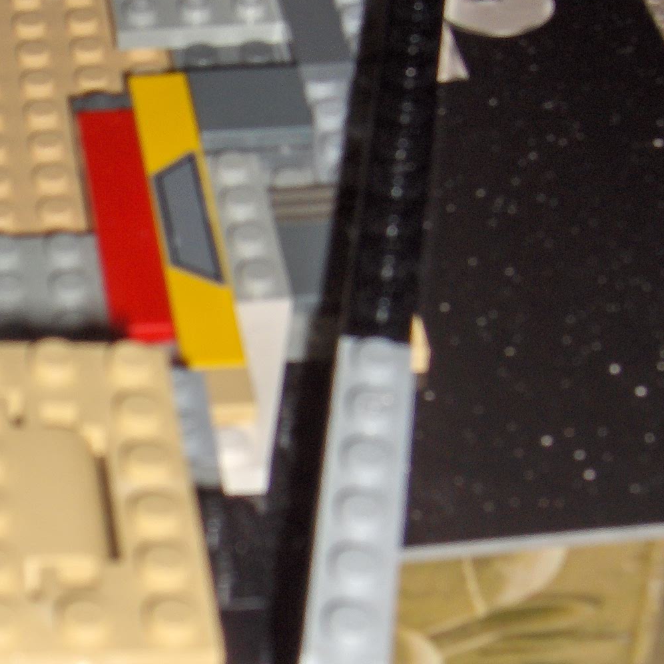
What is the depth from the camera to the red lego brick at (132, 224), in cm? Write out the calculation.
Edge pixels: (104, 107), (145, 342)
Real span across the view ≈ 3.2 cm
Span in the image = sqrt((145 - 104)^2 + (342 - 107)^2) = 239 px
Focal length ≈ 2420 px
Depth = focal length * real span / span in the image = 2420 * 3.2 / 239 = 32.4 cm
